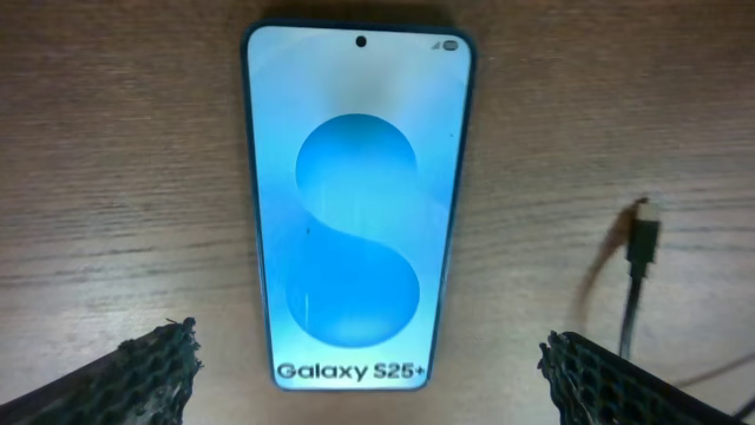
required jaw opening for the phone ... 7.4 centimeters
